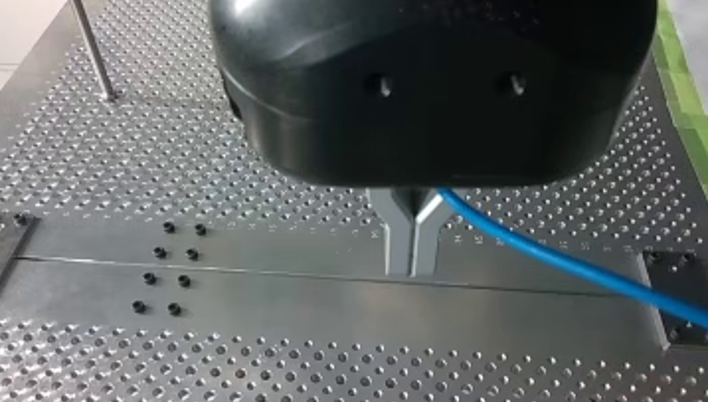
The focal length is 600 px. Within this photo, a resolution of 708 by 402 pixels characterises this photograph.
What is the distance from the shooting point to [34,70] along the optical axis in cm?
75.3

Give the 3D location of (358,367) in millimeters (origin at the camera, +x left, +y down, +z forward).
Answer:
(-4, 134, 479)

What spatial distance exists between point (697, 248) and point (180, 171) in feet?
1.691

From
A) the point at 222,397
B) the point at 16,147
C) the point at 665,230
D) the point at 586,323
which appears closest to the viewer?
the point at 222,397

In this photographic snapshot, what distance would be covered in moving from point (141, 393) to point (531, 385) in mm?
305

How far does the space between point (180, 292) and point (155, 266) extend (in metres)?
0.040

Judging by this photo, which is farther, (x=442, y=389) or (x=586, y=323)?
(x=586, y=323)

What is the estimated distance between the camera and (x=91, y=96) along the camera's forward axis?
71.9cm

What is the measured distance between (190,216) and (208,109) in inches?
6.50

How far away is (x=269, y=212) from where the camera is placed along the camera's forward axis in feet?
1.949

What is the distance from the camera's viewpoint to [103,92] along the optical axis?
2.319 feet

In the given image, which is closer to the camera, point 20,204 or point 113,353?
point 113,353

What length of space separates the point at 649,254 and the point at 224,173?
424mm

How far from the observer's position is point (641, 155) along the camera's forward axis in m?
0.652

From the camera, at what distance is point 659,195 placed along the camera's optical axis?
24.05 inches

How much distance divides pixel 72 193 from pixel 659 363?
564 mm

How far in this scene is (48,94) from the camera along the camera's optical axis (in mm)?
720

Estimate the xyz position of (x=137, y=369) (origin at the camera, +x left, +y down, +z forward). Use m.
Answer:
(0.173, 0.135, 0.480)

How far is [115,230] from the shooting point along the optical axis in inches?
22.72

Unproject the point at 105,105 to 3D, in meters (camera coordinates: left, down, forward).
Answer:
(0.285, -0.109, 0.707)

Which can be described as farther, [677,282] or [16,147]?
[16,147]

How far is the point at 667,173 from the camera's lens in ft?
2.075

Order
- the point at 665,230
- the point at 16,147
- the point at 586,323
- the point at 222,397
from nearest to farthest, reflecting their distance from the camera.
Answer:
1. the point at 222,397
2. the point at 586,323
3. the point at 665,230
4. the point at 16,147
